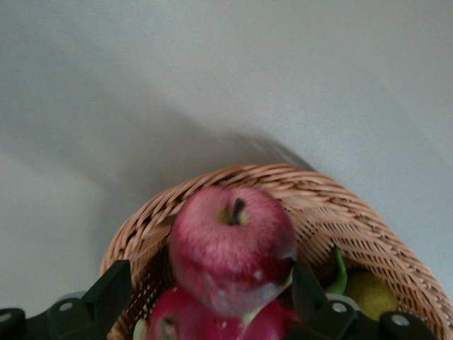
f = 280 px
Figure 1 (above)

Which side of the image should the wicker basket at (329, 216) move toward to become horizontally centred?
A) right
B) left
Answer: B
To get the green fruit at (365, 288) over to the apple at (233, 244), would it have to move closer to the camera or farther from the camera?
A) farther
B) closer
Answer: B
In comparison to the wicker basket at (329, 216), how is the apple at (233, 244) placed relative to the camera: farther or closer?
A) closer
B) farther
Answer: A
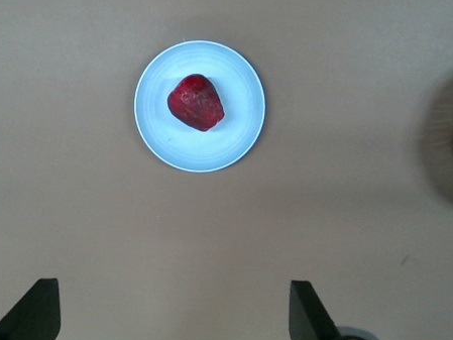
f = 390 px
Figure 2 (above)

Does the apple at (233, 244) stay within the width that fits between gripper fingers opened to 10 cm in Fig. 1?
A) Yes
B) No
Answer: A
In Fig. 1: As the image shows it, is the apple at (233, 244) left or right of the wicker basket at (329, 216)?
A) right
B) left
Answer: B
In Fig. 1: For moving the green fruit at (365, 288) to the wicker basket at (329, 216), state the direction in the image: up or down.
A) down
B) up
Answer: B
